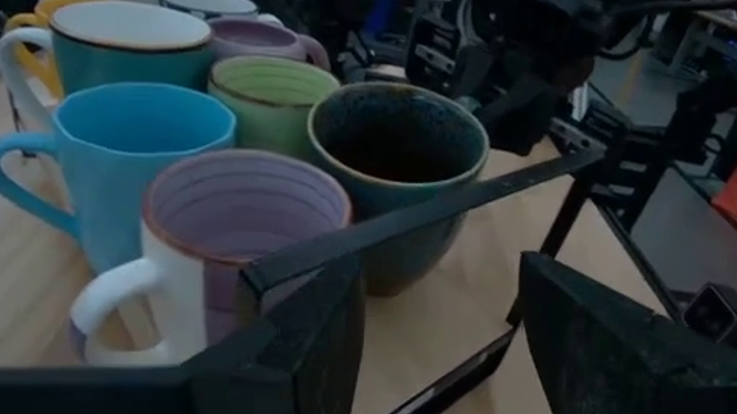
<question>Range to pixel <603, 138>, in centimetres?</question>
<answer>around 75.5cm</answer>
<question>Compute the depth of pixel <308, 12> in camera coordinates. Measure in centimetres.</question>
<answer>around 67.7cm</answer>
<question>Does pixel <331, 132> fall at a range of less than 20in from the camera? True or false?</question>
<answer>true</answer>
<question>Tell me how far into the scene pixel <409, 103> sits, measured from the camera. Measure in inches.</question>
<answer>around 12.1in</answer>
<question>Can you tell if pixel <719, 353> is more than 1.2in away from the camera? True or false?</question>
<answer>true</answer>
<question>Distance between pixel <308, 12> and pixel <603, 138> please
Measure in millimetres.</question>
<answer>around 487mm</answer>
